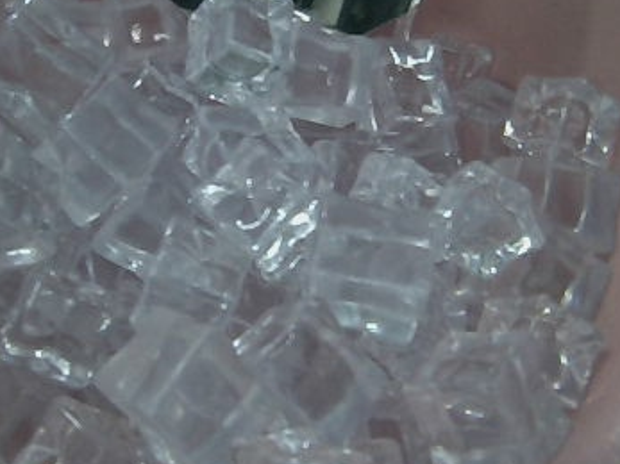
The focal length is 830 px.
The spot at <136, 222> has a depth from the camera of 17.7 cm.
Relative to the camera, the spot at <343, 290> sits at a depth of 17.8 cm.
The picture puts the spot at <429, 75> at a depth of 22.0 cm.
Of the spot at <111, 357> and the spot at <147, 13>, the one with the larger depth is the spot at <147, 13>.
